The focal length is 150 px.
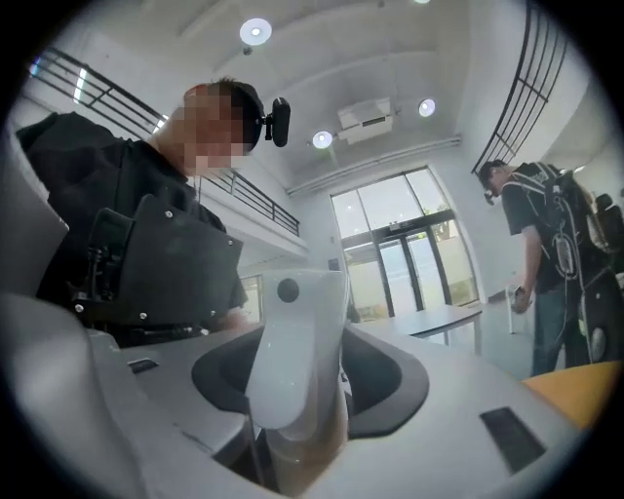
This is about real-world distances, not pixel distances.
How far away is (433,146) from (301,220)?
6793 millimetres

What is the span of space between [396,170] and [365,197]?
75.73 inches

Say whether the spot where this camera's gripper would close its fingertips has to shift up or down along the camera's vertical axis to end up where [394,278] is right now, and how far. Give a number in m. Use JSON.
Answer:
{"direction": "down", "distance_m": 1.086}

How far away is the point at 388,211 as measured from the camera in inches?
214.93

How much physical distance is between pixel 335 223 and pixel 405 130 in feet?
17.263

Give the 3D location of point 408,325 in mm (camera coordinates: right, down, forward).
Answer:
(1300, 1049, 1627)

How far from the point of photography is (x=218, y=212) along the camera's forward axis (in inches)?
94.74

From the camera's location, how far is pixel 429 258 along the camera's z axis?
4519 mm

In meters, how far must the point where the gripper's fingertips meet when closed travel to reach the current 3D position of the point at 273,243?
3.902

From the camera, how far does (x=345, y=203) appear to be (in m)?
6.264

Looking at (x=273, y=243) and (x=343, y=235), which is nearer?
(x=273, y=243)

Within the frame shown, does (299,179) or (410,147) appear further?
(299,179)

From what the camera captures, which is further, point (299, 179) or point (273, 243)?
point (299, 179)

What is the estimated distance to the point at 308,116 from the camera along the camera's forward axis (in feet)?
14.172

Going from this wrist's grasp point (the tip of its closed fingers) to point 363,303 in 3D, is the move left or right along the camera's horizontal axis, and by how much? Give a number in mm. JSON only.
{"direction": "right", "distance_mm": 1932}

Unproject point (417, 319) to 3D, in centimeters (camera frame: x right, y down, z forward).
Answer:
(154.3, 104.6, 172.7)

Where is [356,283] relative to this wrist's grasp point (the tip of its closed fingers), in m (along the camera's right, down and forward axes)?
(1.718, 1.315, 5.250)

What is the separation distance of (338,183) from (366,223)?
2295 mm

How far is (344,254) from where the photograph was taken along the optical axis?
18.803 ft

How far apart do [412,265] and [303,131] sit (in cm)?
658.1

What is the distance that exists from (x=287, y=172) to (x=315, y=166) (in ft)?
4.642

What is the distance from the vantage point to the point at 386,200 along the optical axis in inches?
220.11

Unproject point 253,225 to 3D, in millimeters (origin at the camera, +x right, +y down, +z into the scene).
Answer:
(-1349, -501, 3234)

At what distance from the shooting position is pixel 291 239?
473.2 cm

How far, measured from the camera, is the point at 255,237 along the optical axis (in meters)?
3.281
